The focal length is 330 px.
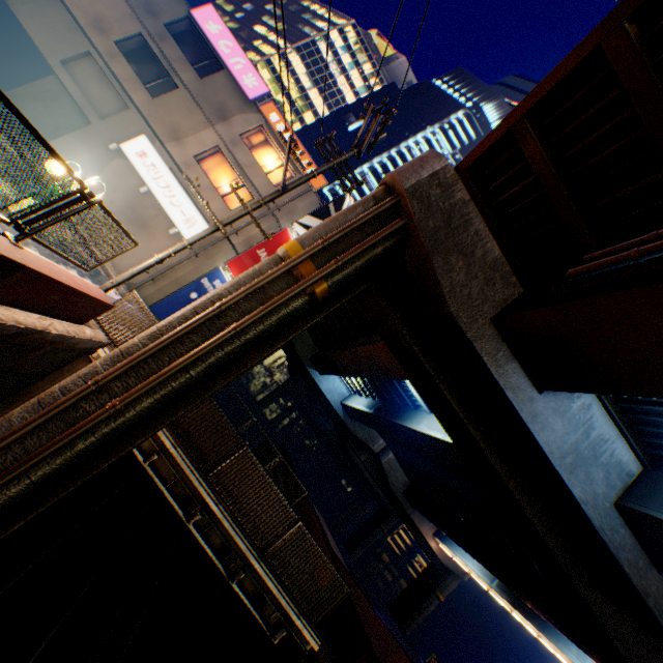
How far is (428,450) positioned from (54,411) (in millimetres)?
16799

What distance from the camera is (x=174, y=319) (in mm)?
6836

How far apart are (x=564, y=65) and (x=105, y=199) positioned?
19.9 metres

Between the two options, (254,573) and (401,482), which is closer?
(254,573)

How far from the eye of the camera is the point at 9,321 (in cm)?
491

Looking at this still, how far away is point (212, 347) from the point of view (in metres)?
6.60

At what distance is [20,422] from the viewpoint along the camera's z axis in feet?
19.8

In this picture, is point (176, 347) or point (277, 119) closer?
point (176, 347)

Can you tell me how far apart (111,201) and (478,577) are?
37.6 meters

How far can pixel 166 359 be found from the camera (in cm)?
670

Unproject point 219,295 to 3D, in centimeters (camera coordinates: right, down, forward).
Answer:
(-240, -76, 708)

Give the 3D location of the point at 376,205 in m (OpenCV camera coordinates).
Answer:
(1.09, -3.06, 8.05)

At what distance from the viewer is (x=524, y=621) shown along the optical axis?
22.9 meters

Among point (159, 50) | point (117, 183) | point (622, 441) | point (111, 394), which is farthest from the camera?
point (159, 50)

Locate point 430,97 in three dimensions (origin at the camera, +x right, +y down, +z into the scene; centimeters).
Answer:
(1701, -4017, 5700)

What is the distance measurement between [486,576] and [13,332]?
111 ft

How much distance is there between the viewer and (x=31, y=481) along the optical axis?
19.6 ft

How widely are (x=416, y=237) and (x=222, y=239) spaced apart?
44.1 ft

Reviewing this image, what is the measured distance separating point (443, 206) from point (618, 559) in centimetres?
939

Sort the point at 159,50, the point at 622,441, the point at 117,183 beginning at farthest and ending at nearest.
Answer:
1. the point at 159,50
2. the point at 117,183
3. the point at 622,441

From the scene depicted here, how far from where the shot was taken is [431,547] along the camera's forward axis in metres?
34.0

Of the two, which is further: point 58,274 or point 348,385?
point 348,385

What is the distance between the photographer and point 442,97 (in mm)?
57594
